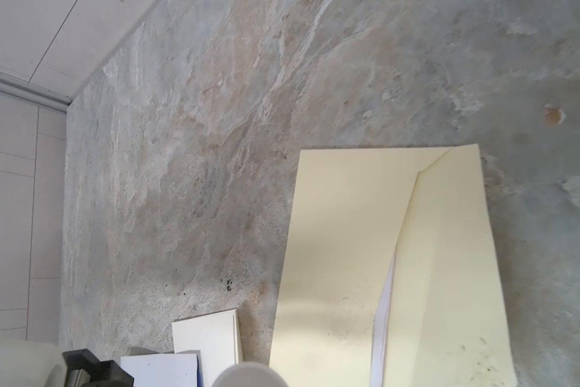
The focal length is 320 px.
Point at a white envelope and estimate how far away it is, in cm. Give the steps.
Position in the image: (379, 201)
Endpoints: (274, 326), (505, 319)
Apparent size = sqrt((505 - 274)**2 + (326 - 319)**2) = 231 px
Real size ~ 16.1 cm
Distance from the camera = focal length * real size / apparent size = 320 * 16.1 / 231 = 22.3 cm
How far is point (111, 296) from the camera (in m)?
0.510
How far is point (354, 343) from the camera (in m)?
0.231
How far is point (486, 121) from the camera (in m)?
0.188
